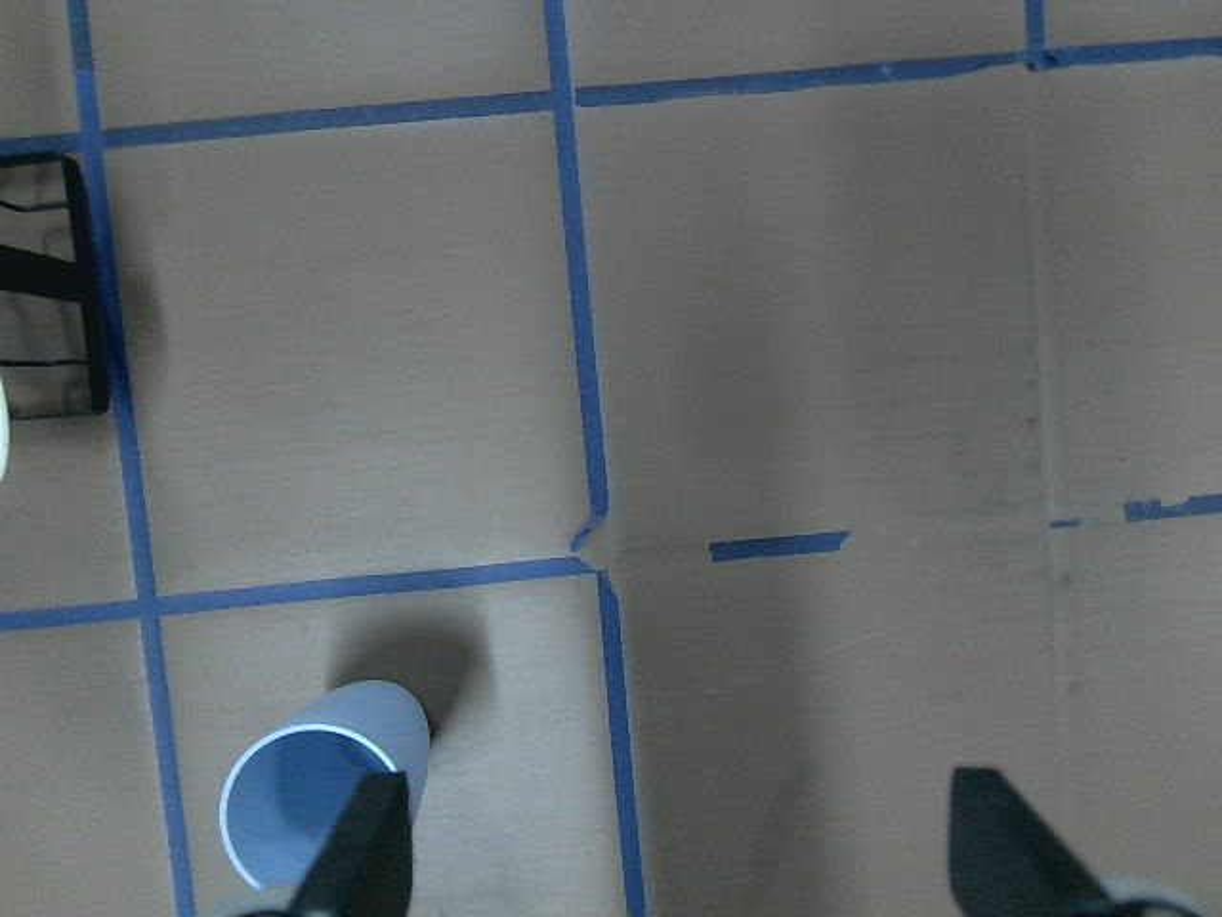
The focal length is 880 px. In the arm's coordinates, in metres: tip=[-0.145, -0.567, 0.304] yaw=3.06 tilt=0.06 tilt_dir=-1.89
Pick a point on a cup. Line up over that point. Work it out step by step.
Cup: pixel (291, 784)
Spot straight below the gripper: (631, 546)
Offset right in the image ≈ -0.165 m
Offset up in the image ≈ -0.106 m
Image right, in the arm's axes = (cos(yaw), sin(yaw)) = (cos(3.06), sin(3.06)) = (-0.997, 0.082)
Image up, in the arm's axes = (-sin(yaw), cos(yaw)) = (-0.082, -0.997)
Move = offset right × image right + offset up × image up = -0.165 × (-0.997, 0.082) + (-0.106) × (-0.082, -0.997) = (0.173, 0.092) m
New position = tip + move = (-0.145, -0.567) + (0.173, 0.092) = (0.028, -0.475) m
Length of the move = √(0.173² + 0.092²) = 0.196 m
Lined up already (within 0.02 m)? 0.196 ≥ 0.02, so no
